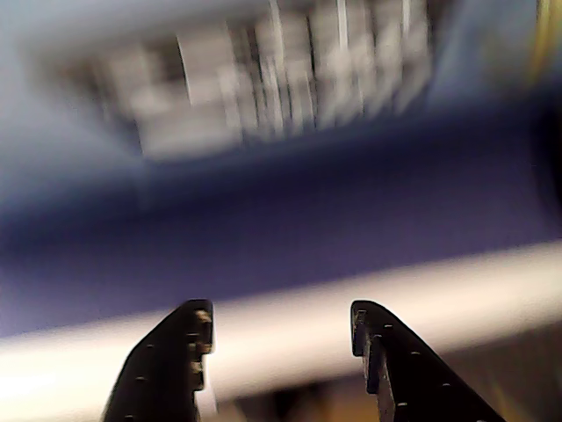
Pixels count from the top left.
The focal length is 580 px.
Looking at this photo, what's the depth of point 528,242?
roughly 12.0 in
